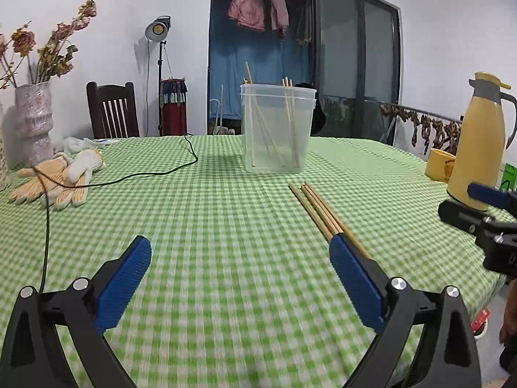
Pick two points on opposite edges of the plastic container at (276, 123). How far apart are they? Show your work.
Actual size ≈ 13.8 cm
Opposite edges: (242, 128), (310, 129)
Size in pixels = √((310 - 242)² + (129 - 128)²) = 68 px
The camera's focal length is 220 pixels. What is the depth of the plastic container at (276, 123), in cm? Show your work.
Depth = focal length × actual size / size in pixels = 220 × 13.8 / 68 = 44.6 cm
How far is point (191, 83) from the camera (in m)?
1.876
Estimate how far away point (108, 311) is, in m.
0.062
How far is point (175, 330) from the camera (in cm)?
13.6
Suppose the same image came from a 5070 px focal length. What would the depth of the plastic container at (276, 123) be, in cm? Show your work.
Depth = focal length × actual size / size in pixels = 5070 × 13.8 / 68 = 1028.9 cm
